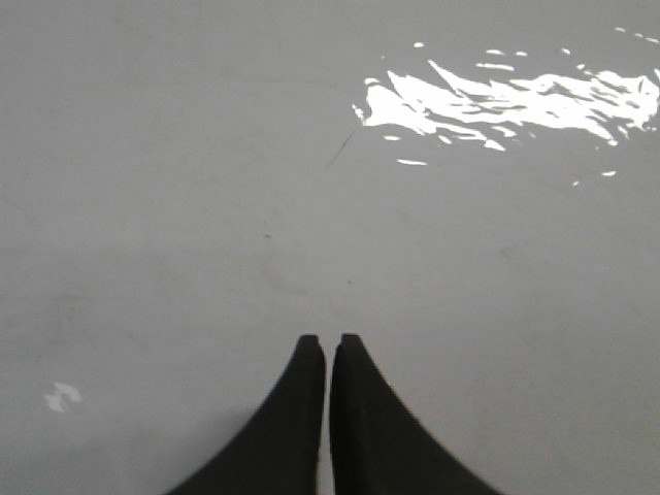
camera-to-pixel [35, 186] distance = 0.168 m
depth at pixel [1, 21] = 0.182 m
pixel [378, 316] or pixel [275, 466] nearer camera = pixel [275, 466]
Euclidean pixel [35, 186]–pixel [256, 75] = 0.082 m
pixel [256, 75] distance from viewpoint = 0.180 m
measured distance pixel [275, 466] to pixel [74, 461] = 0.114 m
